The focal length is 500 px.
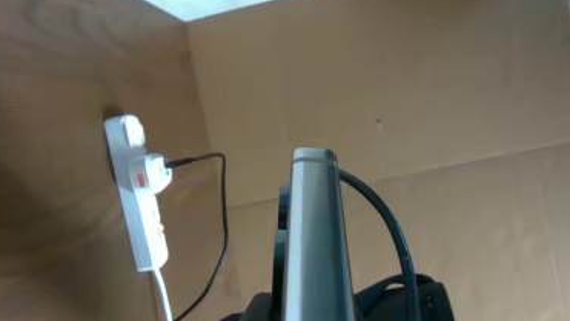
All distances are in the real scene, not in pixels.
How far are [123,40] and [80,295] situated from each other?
393 mm

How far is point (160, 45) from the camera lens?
0.911 metres

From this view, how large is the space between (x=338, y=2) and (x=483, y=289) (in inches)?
25.75

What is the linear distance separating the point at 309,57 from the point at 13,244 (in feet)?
2.314

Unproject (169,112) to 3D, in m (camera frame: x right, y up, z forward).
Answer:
(-0.203, 0.085, 0.892)

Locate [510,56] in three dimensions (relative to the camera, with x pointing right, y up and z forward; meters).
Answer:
(0.442, 0.204, 0.949)

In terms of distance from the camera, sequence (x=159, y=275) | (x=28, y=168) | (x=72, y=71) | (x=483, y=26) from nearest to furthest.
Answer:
(x=28, y=168) → (x=72, y=71) → (x=159, y=275) → (x=483, y=26)

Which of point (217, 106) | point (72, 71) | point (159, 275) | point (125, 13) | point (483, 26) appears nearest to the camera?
point (72, 71)

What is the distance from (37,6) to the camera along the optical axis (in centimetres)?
55.6

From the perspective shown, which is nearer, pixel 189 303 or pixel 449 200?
pixel 189 303

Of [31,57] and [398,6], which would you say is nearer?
[31,57]

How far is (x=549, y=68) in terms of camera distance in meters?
0.935

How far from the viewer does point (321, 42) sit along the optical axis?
1.020 meters

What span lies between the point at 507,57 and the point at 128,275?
2.573 ft

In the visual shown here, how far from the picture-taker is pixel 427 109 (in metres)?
0.994

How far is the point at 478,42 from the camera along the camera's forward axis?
96.0 centimetres

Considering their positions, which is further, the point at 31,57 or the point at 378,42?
the point at 378,42

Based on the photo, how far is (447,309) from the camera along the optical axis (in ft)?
0.929

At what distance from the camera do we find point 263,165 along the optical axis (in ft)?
3.503

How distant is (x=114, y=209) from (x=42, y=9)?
250mm

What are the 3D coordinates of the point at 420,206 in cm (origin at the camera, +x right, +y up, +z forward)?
(27.7, -9.4, 101.6)

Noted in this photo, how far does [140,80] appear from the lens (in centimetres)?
78.9

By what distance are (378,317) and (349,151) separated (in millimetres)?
759
